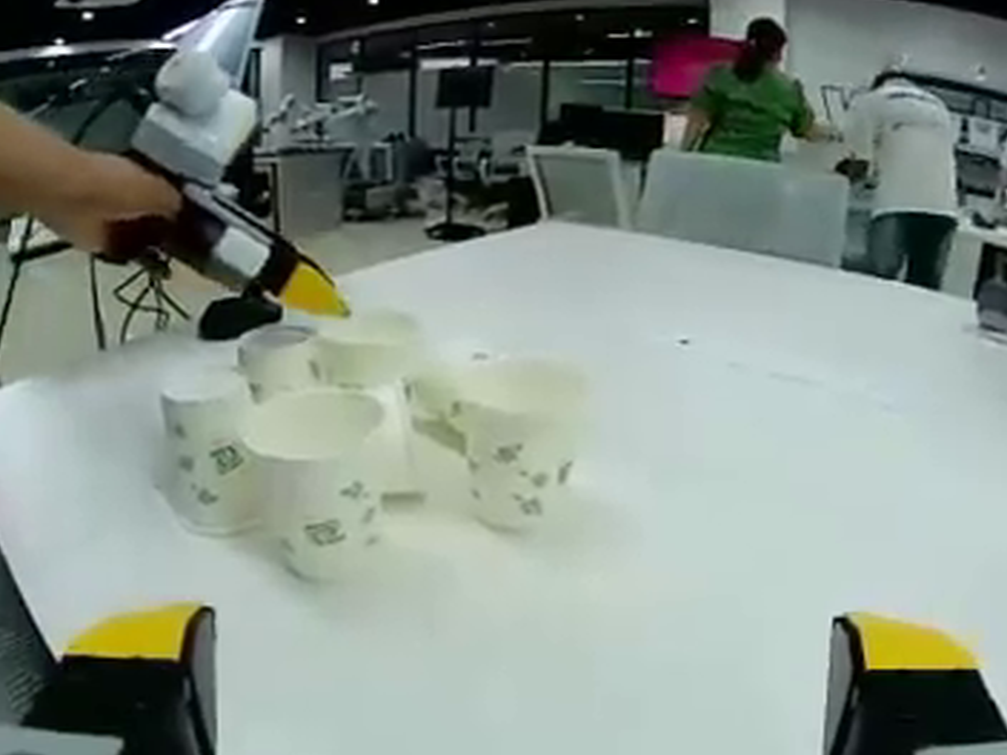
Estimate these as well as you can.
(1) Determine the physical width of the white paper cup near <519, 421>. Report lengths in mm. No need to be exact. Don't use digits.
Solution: sixty-one millimetres
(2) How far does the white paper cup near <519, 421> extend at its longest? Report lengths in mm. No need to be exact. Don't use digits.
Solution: one hundred millimetres
